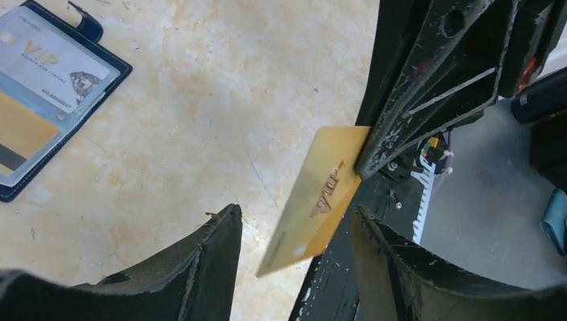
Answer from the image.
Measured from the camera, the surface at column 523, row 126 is 68.6 centimetres away.
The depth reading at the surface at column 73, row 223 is 28.3 centimetres.
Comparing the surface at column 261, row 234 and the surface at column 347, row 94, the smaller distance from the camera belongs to the surface at column 261, row 234.
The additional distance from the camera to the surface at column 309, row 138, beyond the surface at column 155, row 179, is 10.1 centimetres.
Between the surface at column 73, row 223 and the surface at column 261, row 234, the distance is 16.6 centimetres.
